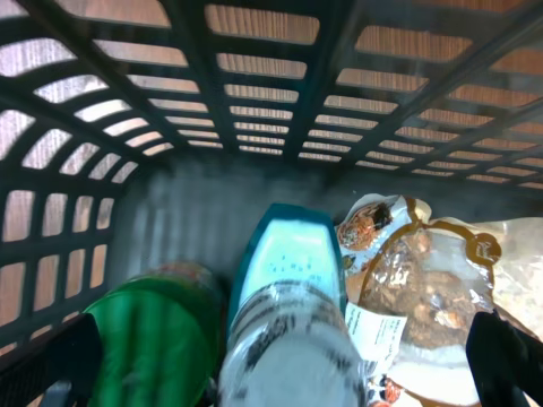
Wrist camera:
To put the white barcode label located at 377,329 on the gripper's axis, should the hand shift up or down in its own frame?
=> down
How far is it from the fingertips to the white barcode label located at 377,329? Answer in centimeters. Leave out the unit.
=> 14.9
